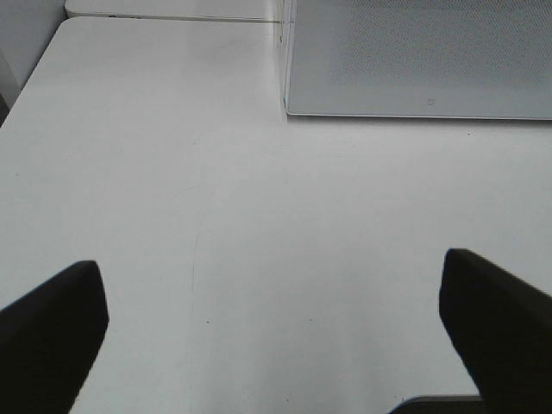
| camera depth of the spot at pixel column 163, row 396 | 13.3 in |
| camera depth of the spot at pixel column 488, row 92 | 20.3 in |
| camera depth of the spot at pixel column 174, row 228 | 17.3 in |
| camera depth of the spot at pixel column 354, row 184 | 19.1 in |
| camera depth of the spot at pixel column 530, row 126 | 21.8 in |
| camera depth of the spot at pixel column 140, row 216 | 17.7 in |
